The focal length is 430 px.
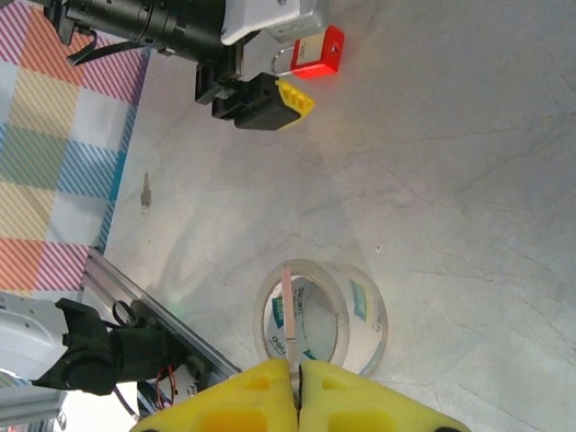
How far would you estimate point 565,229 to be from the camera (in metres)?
0.251

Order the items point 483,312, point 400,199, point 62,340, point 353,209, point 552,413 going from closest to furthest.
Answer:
point 552,413, point 483,312, point 400,199, point 353,209, point 62,340

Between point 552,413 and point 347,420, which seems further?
point 552,413

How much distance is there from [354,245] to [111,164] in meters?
0.554

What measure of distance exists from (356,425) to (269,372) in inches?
0.77

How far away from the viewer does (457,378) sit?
282mm

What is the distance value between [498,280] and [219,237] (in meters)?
0.306

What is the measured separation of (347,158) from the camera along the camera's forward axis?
37.6cm

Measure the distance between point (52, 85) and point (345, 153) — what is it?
1.745ft

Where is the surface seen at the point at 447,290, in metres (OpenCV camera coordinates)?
(0.110, 0.052, 0.296)

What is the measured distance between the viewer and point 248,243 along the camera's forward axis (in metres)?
0.455

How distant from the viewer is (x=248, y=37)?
0.325 meters

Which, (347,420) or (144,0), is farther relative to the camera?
(144,0)

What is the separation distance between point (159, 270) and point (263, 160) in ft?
0.764

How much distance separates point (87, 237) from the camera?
2.490 feet

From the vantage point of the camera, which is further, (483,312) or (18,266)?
(18,266)

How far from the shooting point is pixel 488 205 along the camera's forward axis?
0.932 feet

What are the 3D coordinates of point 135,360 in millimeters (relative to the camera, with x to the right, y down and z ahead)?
(-172, 163, 481)

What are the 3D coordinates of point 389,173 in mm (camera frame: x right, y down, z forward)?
(81, -34, 343)

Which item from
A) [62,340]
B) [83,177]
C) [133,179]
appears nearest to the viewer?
[62,340]

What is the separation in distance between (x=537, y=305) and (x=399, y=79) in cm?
19.9

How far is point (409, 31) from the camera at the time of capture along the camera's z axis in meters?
0.349

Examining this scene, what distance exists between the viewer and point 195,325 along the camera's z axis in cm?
50.1
